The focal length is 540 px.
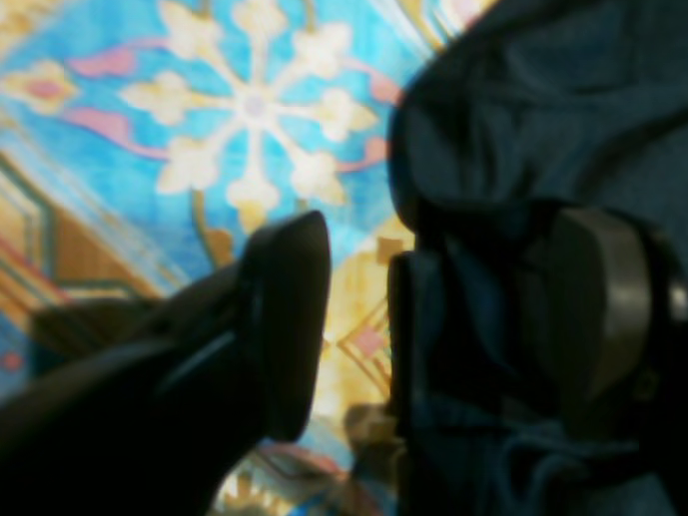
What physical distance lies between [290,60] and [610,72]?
90mm

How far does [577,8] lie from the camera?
0.476 ft

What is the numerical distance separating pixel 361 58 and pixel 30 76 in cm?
7.9

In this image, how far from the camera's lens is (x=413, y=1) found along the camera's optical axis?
0.15m

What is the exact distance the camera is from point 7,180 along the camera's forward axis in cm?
14.8

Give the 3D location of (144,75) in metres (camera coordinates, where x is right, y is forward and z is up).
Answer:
(-0.048, 0.148, 0.045)

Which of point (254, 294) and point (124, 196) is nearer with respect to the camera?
point (254, 294)

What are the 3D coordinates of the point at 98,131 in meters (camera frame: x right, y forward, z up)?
(-0.058, 0.148, 0.031)

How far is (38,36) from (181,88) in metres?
0.03

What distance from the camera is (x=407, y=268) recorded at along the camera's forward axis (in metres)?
0.14

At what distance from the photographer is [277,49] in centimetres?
15.0

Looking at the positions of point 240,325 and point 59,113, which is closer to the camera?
point 240,325

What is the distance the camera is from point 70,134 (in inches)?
5.82

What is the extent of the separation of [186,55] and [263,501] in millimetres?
118

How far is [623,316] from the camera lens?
73 mm

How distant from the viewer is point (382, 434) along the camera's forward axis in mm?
153

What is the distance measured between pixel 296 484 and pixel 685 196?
14.2 centimetres

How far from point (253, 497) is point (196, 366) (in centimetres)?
8.9

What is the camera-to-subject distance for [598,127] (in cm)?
14.9

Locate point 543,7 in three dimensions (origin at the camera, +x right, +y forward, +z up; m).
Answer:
(0.057, 0.150, 0.072)
